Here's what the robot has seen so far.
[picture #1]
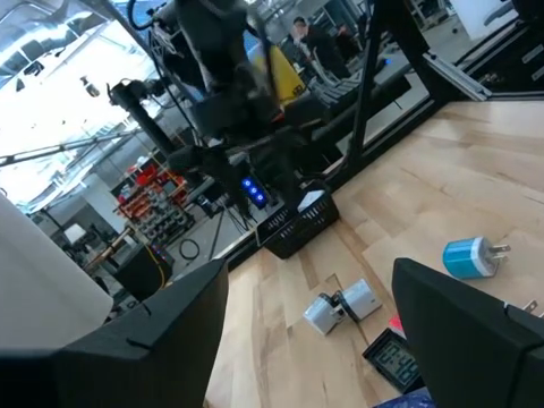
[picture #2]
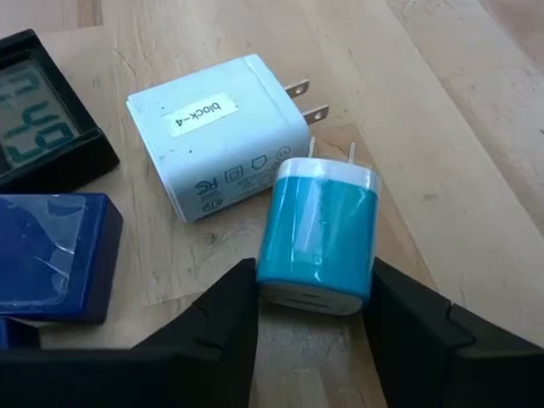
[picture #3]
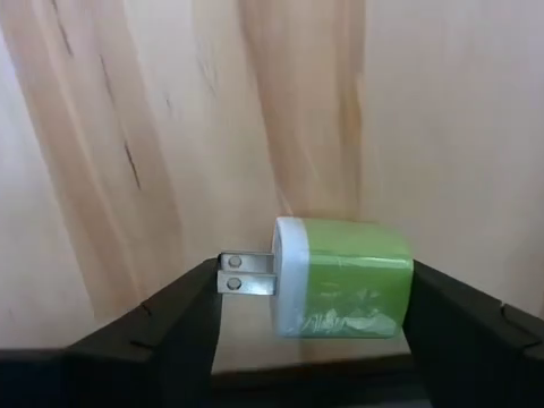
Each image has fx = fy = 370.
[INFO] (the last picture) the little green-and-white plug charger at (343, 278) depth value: 0.086 m.
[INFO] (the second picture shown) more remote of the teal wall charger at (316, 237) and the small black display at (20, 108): The small black display.
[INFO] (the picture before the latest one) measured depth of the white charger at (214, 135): 0.097 m.
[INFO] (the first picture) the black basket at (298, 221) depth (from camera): 0.614 m.
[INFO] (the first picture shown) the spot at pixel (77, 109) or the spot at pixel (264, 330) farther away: The spot at pixel (77, 109).
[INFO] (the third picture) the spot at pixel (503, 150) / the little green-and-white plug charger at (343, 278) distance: 0.065 m.
